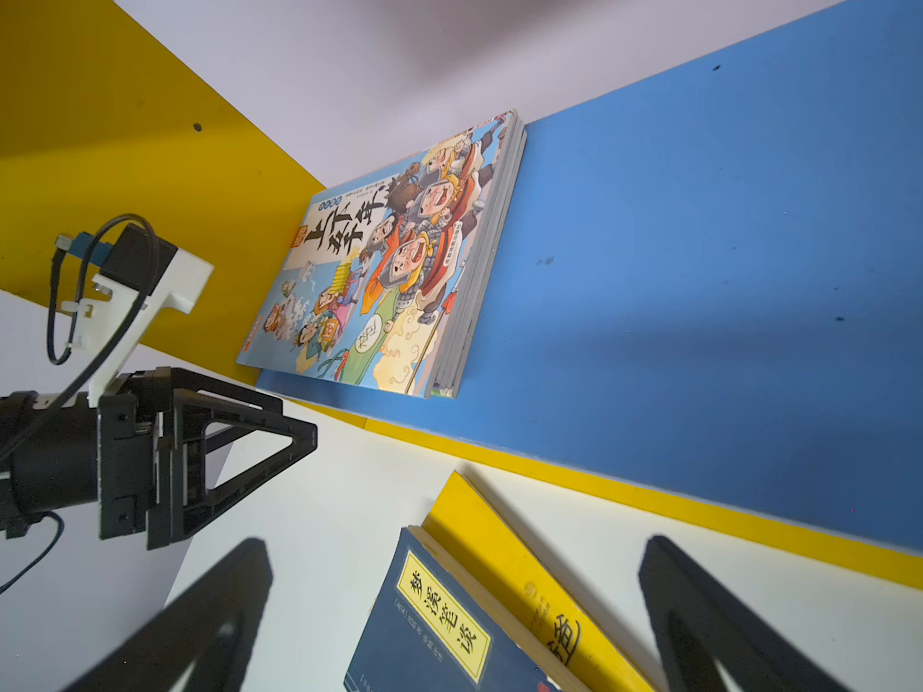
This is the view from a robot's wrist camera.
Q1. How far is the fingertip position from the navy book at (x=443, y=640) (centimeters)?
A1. 24.1 cm

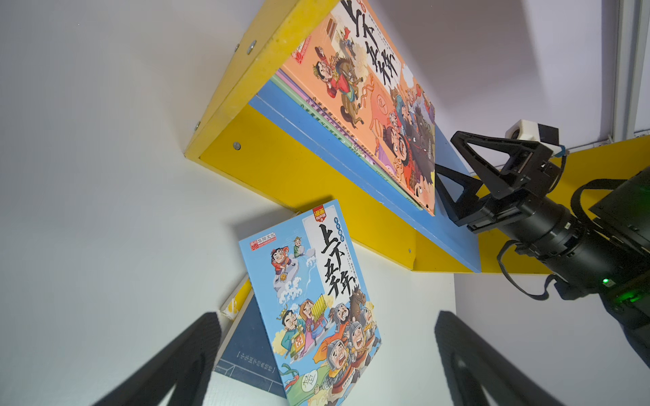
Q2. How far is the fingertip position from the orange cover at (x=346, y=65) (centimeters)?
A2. 18.7 cm

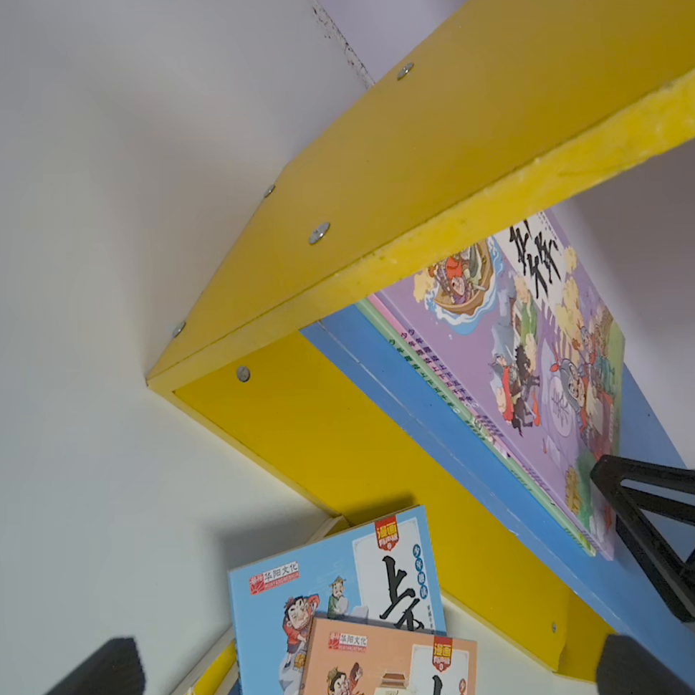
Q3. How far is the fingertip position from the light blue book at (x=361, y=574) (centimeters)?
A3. 24.4 cm

